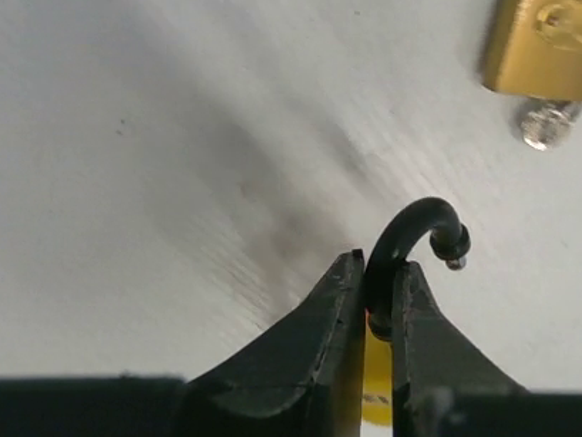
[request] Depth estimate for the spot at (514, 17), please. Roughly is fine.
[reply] About 18 centimetres
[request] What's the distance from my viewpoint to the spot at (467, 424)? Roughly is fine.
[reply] About 3 centimetres
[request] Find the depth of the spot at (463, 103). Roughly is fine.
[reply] About 21 centimetres
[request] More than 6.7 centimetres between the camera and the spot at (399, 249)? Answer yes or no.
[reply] Yes
